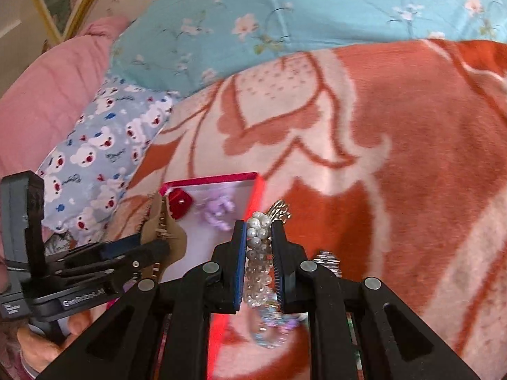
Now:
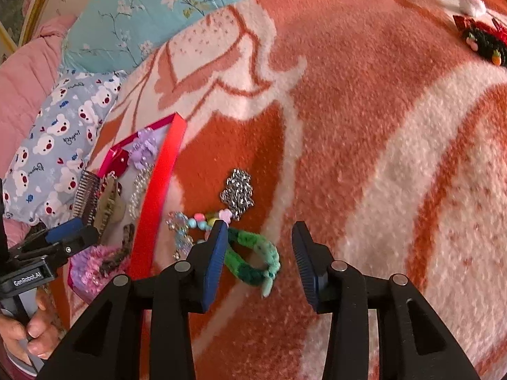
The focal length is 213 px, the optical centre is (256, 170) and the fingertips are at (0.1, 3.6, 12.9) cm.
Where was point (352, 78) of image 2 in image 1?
[433, 176]
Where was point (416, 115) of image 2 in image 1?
[479, 227]
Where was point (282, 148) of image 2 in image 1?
[370, 239]
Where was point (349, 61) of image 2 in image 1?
[431, 155]
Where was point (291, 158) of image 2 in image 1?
[380, 252]
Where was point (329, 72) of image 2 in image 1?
[413, 163]
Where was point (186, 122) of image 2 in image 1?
[263, 181]
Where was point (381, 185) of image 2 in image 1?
[447, 287]
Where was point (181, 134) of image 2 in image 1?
[260, 196]
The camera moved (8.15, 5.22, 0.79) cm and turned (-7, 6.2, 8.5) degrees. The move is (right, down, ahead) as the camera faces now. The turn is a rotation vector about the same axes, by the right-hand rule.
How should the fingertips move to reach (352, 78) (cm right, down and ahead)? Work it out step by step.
Match in image 1: (433, 176)
Lens distortion: too large to triangulate
Depth by eye ≈ 19.3 cm
Right of the camera ≈ 10.1 cm
Down from the camera ≈ -9.8 cm
From the fingertips = (right, down, depth) - fingertips = (10.1, -9.8, 19.3) - (0.1, 3.6, 12.9) = (10.0, -13.4, 6.4) cm
Between the fingers? no
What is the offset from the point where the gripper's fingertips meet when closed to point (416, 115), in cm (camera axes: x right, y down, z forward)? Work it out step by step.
Match in image 1: (479, 227)
Lens distortion: too large to triangulate
Depth by eye ≈ 13.2 cm
Right of the camera ≈ 12.9 cm
Down from the camera ≈ -4.5 cm
From the fingertips = (right, down, depth) - fingertips = (12.9, -4.5, 13.2) - (0.1, 3.6, 12.9) = (12.8, -8.1, 0.3) cm
Between the fingers? no
